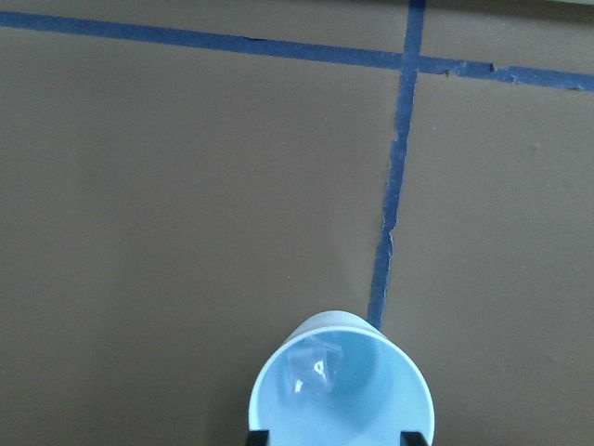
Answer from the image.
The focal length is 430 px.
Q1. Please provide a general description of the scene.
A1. A pale, bluish-white cup stands near the bottom edge of the view on a plain brownish-grey surface, with a small translucent piece visible inside it. Strips of blue tape cross the surface, one running along the top and another extending downwards towards the cup. The dark tips of what appears to be the gripper are visible at the bottom edge.

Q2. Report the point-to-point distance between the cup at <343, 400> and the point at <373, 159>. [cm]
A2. 14.3

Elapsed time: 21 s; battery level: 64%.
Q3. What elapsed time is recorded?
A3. 21 s.

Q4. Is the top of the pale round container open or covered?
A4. It is open.

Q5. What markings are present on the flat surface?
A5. Intersecting strips of blue tape.

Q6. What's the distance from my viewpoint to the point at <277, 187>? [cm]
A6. 26.1

